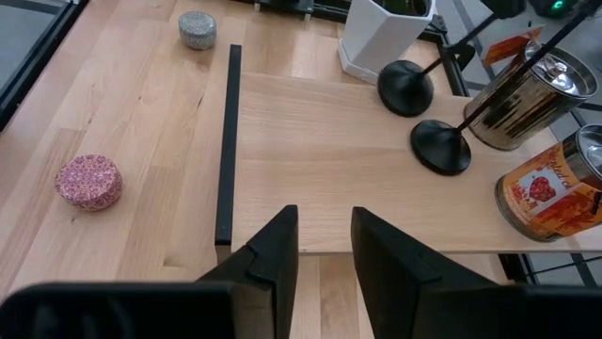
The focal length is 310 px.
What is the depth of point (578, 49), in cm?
254.7
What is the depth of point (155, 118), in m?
0.44
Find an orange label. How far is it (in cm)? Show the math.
Position in the image: (548, 197)
Edges: (520, 219), (580, 182)
Size in pixels = sqrt((580 - 520)^2 + (219 - 182)^2) = 70 px
Physical size ≈ 5.7 cm
Depth = focal length * physical size / size in pixels = 310 * 5.7 / 70 = 25.2 cm
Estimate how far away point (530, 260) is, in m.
0.43
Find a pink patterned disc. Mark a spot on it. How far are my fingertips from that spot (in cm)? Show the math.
Where the fingertips would meet: pixel (329, 221), depth ≈ 10.9 cm
Pink patterned disc: pixel (88, 182), depth ≈ 33.8 cm
Ahead = object depth - fingertip depth = 33.8 - 10.9 = 22.9 cm
Right of the fingertips ≈ -24.7 cm
Down from the fingertips ≈ -0.4 cm
Straight-line distance = sqrt(ahead^2 + right^2 + down^2) = sqrt(22.9^2 + (-24.7)^2 + (-0.4)^2) = 33.7 cm
